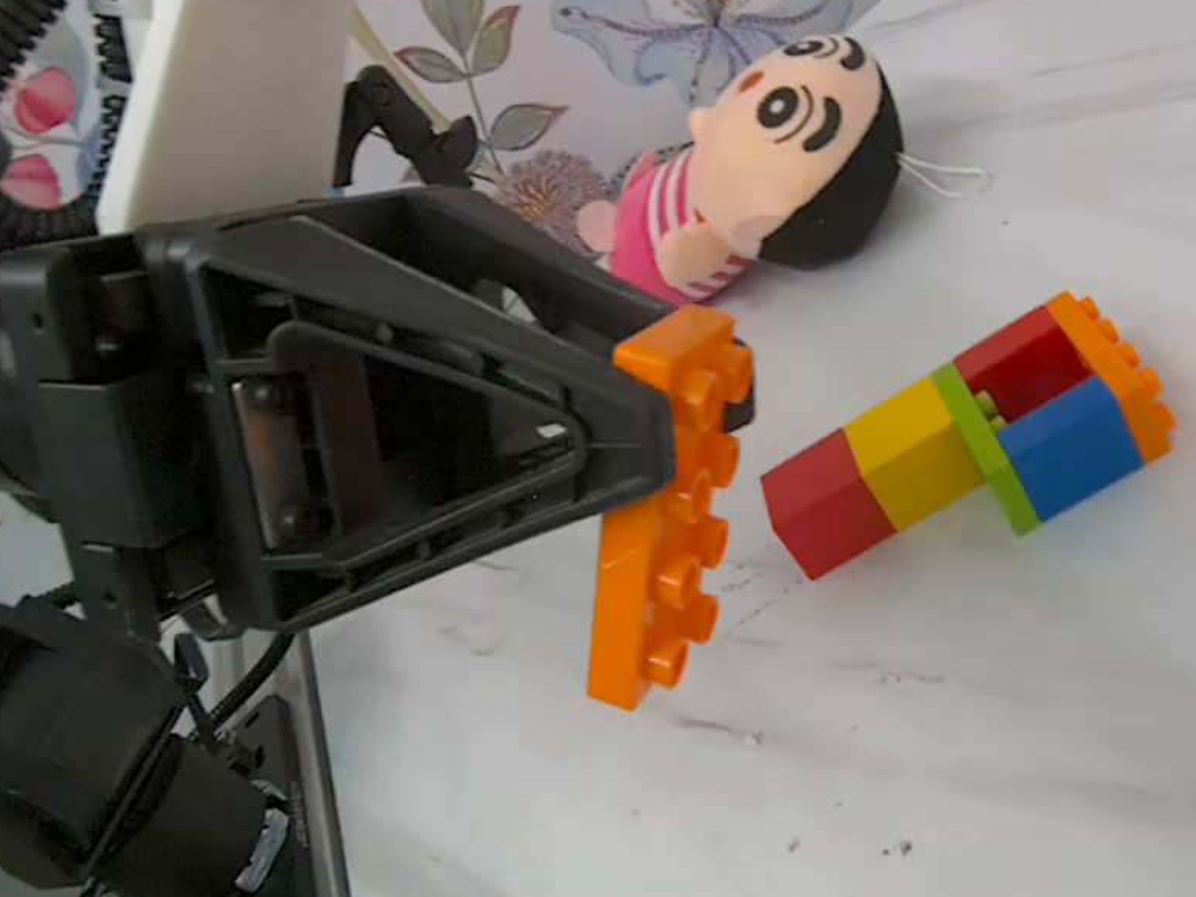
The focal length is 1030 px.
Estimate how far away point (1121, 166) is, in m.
0.466
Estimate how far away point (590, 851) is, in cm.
37.9
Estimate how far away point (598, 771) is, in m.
0.403
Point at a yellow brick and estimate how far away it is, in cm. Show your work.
Location: (913, 454)
Edge pixels: (885, 403), (943, 509)
Apparent span = √((943 − 885)² + (509 − 403)²) = 121 px
Real span ≈ 4.2 cm
Depth = focal length × real span / apparent span = 1030 × 4.2 / 121 = 35.8 cm
